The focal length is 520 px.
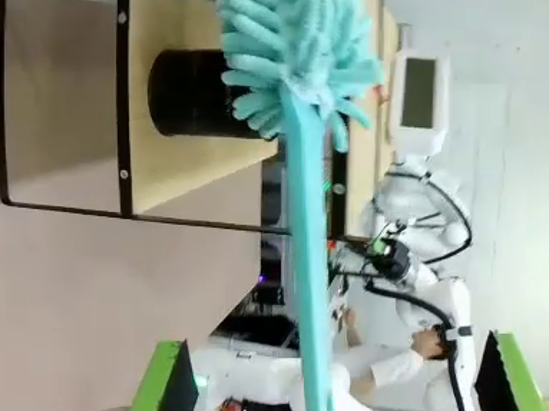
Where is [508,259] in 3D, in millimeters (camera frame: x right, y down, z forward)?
(1735, 403, 3568)

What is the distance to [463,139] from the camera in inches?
139.05

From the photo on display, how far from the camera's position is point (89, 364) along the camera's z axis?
2.069 feet

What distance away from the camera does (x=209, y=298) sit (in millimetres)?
1022

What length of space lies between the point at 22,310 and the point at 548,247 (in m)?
3.744

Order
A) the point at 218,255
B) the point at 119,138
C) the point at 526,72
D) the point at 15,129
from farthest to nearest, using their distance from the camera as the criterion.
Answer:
the point at 526,72
the point at 218,255
the point at 15,129
the point at 119,138

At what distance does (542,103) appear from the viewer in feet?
10.914

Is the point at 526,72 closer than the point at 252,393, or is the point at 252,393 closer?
the point at 252,393

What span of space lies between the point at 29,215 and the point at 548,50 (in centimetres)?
369.8

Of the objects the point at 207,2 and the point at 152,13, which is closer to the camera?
the point at 152,13

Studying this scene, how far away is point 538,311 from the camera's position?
354.5 centimetres

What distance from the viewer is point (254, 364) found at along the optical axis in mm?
1171

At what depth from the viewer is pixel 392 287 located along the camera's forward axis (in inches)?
51.30

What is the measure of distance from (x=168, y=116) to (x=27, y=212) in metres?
0.209

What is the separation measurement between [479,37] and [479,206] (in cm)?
123.8

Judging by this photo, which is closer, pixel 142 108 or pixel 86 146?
pixel 142 108

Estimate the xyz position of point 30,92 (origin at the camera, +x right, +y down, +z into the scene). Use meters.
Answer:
(-0.262, -0.121, 0.505)

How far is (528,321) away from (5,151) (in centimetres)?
393.2

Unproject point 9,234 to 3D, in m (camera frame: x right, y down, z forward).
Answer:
(-0.277, 0.028, 0.492)

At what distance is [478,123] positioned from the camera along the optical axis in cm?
348.7

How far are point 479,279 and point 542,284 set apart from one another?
0.499m

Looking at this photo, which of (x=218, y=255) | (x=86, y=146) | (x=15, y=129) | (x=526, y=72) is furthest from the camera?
(x=526, y=72)

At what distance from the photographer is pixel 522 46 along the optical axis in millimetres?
3304
